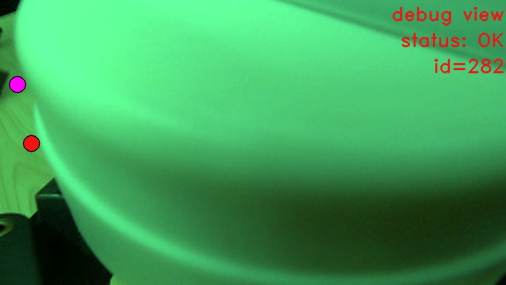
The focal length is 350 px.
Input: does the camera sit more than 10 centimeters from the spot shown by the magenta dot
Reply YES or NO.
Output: YES
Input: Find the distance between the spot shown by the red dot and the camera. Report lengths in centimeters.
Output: 23.9
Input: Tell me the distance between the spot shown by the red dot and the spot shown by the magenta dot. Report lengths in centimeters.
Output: 8.4
